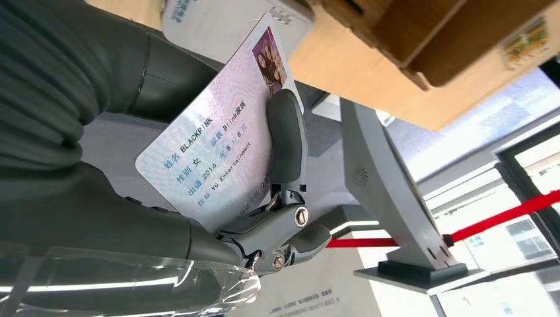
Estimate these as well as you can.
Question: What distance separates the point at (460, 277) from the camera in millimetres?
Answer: 1090 mm.

